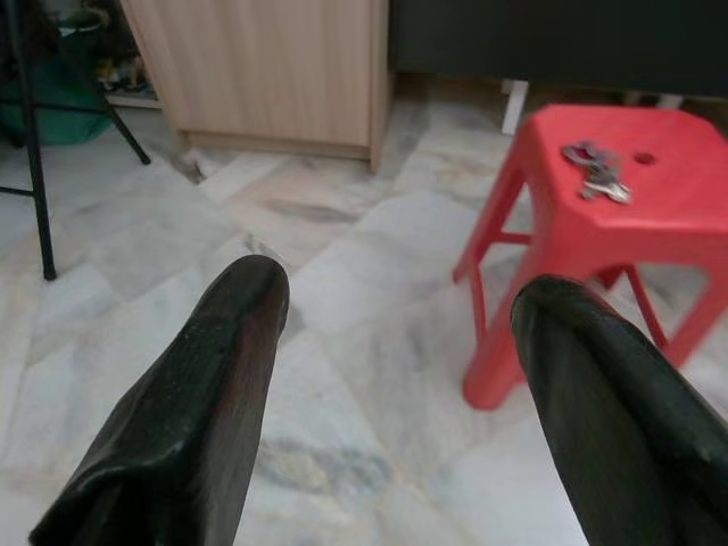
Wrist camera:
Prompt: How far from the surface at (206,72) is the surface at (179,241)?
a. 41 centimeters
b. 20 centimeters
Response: a

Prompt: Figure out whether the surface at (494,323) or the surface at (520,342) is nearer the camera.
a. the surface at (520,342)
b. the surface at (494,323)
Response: a

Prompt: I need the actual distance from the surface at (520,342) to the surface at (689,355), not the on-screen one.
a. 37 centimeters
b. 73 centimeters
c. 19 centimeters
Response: b

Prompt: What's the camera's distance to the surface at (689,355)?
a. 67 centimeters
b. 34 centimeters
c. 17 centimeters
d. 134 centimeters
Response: a

